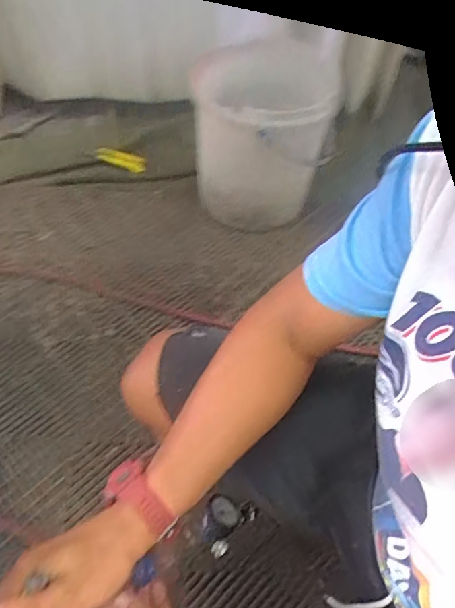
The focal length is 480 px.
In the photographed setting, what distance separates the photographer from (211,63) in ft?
3.341

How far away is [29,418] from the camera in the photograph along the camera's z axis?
879 millimetres

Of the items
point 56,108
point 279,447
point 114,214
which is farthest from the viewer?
point 56,108

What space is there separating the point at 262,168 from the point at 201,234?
0.695 feet

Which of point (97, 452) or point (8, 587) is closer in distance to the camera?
point (8, 587)

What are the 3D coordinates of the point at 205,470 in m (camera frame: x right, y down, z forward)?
(-0.020, 0.155, 0.444)

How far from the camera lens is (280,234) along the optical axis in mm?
1122

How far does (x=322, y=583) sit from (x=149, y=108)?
1.208 meters

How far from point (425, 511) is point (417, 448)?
0.050 metres

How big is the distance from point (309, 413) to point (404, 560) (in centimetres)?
18.1

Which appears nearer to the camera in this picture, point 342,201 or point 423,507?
point 423,507

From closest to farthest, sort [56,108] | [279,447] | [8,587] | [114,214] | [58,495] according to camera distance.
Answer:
[8,587]
[279,447]
[58,495]
[114,214]
[56,108]

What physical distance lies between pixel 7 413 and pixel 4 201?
0.525 m

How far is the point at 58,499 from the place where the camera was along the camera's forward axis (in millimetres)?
806

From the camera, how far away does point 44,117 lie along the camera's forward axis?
1.292 metres

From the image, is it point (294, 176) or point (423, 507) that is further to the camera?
point (294, 176)

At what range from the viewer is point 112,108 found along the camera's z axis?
1.337 metres

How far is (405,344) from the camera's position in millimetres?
368

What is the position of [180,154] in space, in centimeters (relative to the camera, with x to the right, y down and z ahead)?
(-12.5, -40.1, 128.0)

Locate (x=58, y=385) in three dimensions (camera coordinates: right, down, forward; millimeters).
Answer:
(-323, 156, 917)

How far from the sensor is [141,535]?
16.20 inches

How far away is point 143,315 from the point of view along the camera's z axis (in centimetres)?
101.0

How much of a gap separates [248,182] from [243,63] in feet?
0.953
